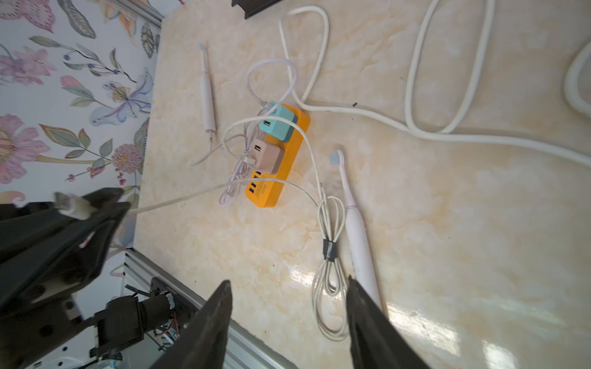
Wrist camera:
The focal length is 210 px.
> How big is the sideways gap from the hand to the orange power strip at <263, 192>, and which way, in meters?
0.043 meters to the left.
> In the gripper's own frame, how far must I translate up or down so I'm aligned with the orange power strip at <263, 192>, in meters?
0.082 meters down.
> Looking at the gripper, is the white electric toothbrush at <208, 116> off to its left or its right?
Left.
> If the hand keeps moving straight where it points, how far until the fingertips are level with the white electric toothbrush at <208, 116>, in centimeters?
40.6 centimeters.
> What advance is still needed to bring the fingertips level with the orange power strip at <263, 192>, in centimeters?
22.4 centimeters.
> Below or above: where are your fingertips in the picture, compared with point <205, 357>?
Above.
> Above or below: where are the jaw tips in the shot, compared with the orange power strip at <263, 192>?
Below.
